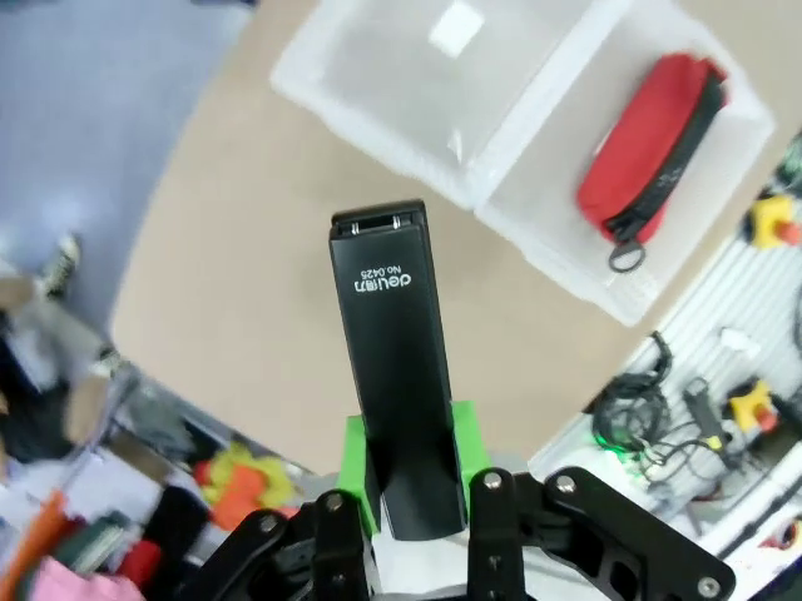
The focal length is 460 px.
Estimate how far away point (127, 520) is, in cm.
113.4
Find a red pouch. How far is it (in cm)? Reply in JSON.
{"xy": [652, 139], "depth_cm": 35.9}
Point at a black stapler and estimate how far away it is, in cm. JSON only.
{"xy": [391, 352], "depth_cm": 13.2}
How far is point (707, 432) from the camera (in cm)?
69.7
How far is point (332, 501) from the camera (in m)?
0.104
